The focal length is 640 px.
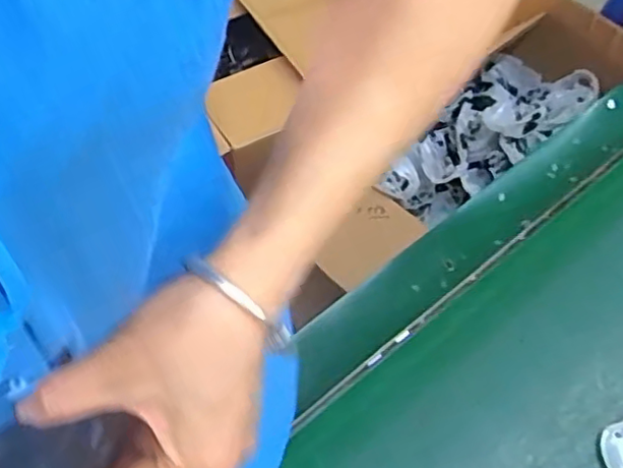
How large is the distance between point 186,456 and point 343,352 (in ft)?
0.840

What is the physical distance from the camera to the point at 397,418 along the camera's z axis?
459mm

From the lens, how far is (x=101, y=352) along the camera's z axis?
9.37 inches

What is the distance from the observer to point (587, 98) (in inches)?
40.06

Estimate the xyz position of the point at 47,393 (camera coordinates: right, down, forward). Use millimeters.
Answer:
(-101, 60, 231)

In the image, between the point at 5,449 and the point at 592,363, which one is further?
the point at 592,363

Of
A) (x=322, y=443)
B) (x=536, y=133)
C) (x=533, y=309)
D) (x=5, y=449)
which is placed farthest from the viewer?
(x=536, y=133)

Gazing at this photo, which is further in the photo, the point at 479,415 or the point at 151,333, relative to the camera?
the point at 479,415

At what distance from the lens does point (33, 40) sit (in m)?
0.122

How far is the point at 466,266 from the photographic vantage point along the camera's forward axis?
52.3 cm

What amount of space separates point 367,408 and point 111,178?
0.345 metres

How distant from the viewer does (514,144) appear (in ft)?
3.185

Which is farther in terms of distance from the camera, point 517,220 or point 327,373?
point 517,220

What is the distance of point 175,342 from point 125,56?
13.1 cm

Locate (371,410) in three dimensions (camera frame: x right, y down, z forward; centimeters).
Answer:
(4.0, 12.5, 46.3)

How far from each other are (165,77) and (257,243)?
0.363 feet

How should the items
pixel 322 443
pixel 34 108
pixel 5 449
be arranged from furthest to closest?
pixel 322 443 > pixel 5 449 > pixel 34 108

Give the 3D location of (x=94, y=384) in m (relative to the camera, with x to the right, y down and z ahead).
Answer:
(-0.084, 0.057, 0.235)

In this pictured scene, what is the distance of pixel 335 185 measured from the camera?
0.836 ft

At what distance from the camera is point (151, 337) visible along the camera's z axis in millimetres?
239

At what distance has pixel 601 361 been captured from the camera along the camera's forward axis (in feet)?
1.598

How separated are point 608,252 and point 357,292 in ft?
0.683

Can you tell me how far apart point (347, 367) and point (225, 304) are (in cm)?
25.8
